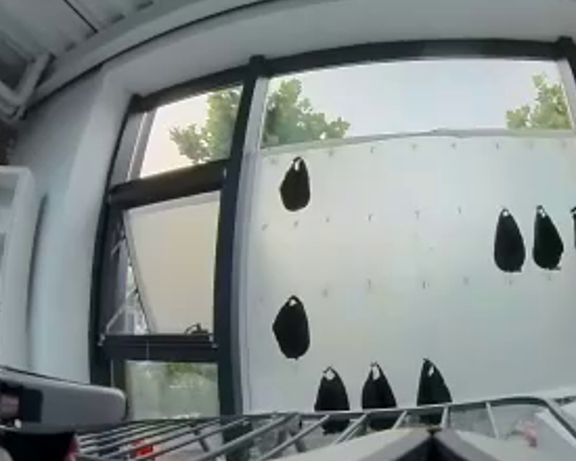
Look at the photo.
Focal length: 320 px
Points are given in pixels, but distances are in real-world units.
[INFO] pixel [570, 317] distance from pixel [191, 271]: 1.8 meters.
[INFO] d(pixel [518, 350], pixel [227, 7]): 2.2 meters.
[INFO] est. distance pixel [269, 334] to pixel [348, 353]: 0.4 meters.
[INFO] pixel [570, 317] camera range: 0.9 meters.
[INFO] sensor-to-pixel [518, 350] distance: 0.9 meters.
